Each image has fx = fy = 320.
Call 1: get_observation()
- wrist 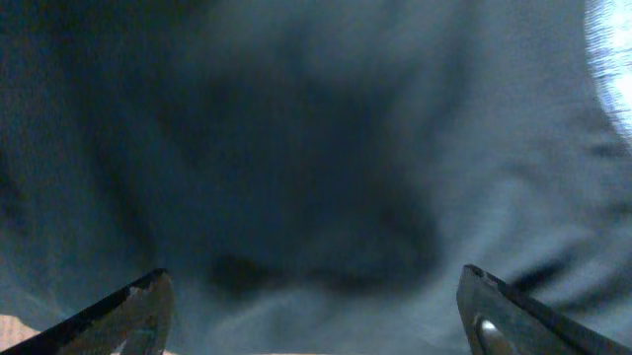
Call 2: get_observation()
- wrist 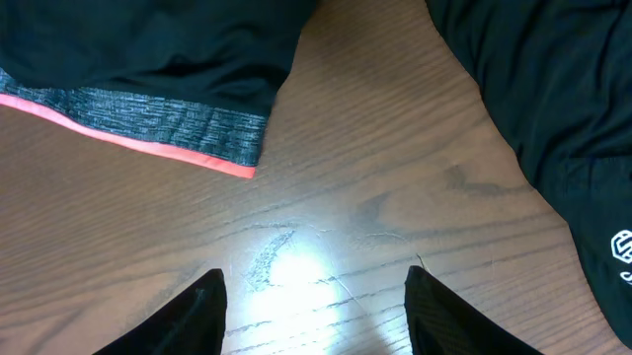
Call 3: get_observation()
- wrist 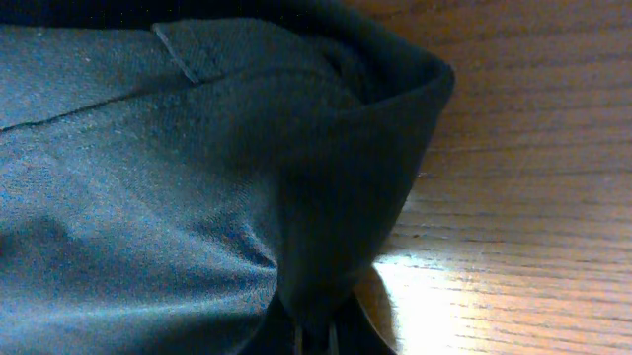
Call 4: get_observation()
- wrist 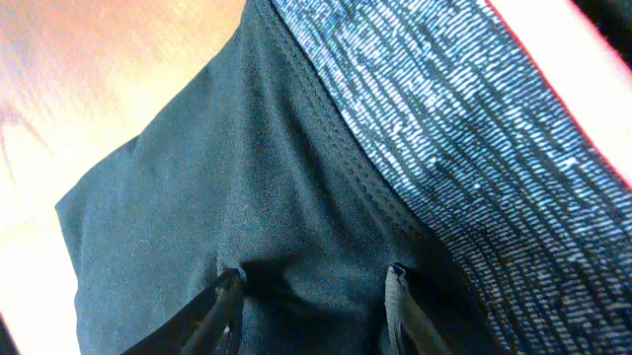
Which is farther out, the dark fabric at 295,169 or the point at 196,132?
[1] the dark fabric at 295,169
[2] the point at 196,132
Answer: 2
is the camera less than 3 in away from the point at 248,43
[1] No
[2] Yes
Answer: 1
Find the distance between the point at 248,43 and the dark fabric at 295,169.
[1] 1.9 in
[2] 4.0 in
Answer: 1
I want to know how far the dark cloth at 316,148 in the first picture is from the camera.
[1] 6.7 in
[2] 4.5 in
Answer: 2
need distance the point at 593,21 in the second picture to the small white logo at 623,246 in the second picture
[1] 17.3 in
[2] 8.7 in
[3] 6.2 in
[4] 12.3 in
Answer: 3
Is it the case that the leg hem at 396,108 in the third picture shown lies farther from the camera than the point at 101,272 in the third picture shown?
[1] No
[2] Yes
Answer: 1
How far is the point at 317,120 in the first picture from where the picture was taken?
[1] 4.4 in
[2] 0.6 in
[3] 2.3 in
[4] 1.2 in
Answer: 1
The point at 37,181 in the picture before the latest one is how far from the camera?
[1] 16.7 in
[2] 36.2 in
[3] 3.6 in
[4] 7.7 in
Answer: 3
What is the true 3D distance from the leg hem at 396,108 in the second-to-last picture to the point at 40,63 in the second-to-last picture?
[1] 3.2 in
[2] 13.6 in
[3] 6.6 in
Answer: 1
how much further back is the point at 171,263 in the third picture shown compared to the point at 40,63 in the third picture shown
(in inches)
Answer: 1.0 in
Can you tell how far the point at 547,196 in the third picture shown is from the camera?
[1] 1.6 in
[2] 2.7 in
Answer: 2
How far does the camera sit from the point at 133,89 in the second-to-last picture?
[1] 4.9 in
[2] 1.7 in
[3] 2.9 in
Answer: 3
